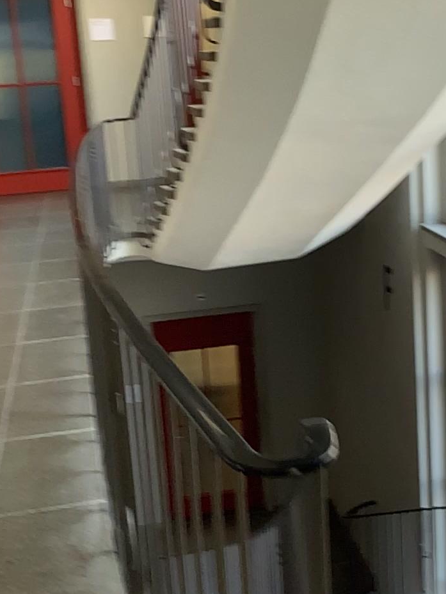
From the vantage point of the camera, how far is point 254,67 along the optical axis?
4.66 meters

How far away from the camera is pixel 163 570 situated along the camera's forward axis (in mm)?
2100

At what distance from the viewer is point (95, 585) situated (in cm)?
296

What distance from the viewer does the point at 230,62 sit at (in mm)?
4687

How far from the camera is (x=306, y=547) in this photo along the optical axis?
165cm

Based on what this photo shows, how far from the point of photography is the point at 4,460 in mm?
3890

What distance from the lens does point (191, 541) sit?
1909 mm
